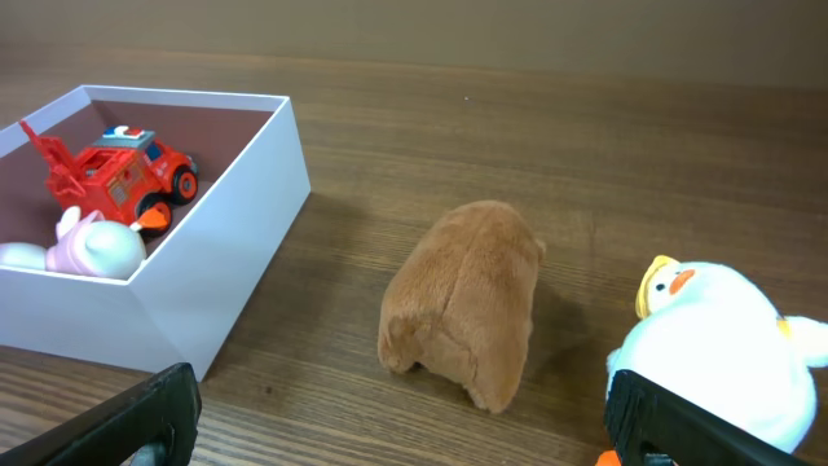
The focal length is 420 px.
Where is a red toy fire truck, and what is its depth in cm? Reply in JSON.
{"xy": [127, 174], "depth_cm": 31.0}
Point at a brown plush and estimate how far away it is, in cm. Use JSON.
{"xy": [456, 321], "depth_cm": 19.6}
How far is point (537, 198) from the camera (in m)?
0.368
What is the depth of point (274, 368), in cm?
25.6
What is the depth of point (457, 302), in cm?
19.5
